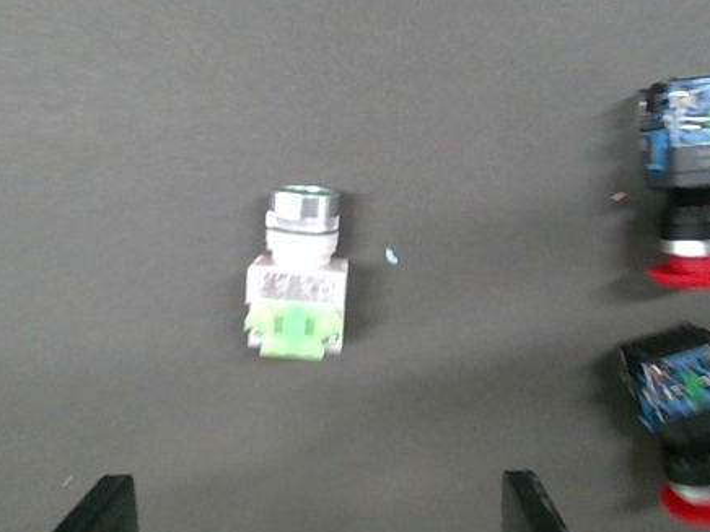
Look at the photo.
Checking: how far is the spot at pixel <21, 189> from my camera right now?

In camera coordinates, the spot at pixel <21, 189> has a depth of 25.8 centimetres.

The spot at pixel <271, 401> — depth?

The camera is separated from the spot at pixel <271, 401> by 27.5 centimetres.

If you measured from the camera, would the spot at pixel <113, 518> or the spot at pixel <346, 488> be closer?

Between the spot at pixel <113, 518> and the spot at pixel <346, 488>, the one more in the foreground is the spot at pixel <113, 518>.

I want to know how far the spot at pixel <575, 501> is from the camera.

The spot at pixel <575, 501> lies at roughly 28.2 centimetres from the camera.

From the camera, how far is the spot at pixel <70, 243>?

The scene depth at the spot at pixel <70, 243> is 26.3 centimetres.

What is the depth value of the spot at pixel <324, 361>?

The camera sees the spot at pixel <324, 361> at a depth of 27.1 centimetres.

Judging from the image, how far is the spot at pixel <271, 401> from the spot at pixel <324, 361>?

In the real scene, the spot at pixel <271, 401> and the spot at pixel <324, 361> are separated by 3.0 centimetres, point to point.

